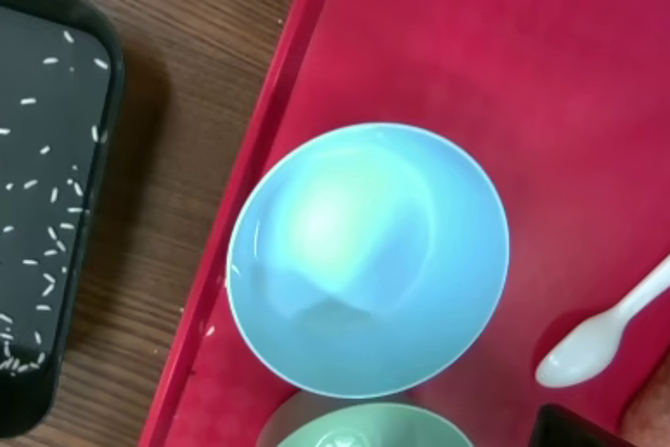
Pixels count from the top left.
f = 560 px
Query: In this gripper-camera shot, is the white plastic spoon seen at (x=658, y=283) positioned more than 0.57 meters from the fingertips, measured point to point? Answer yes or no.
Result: no
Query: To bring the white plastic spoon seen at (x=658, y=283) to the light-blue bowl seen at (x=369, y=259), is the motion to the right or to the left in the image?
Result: left
